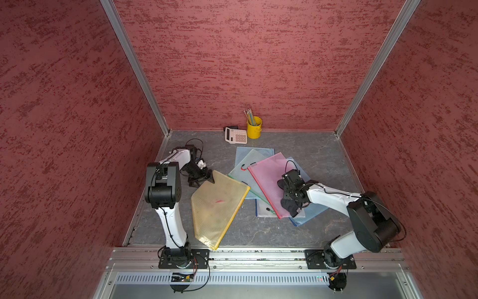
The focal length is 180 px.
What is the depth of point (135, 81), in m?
0.93
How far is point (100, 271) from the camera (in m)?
0.71
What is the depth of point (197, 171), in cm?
85.7
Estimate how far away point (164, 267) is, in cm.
73.2
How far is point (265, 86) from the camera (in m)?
0.99
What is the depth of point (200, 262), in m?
0.74
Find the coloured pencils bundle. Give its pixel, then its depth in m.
(248, 112), 1.097 m
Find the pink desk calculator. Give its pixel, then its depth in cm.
(234, 135), 117.7 cm
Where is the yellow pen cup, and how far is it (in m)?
(253, 132), 1.159 m
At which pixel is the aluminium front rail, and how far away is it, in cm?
(224, 260), 76.5 cm
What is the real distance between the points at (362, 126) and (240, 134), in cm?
71.8
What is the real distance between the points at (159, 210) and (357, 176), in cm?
106.9
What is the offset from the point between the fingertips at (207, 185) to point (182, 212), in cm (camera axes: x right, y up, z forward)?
-10.6, -11.6, -7.5
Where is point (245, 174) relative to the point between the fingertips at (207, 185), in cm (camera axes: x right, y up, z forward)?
20.3, 4.9, 5.7
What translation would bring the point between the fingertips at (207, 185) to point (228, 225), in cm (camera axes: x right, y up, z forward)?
12.3, -16.0, -12.1
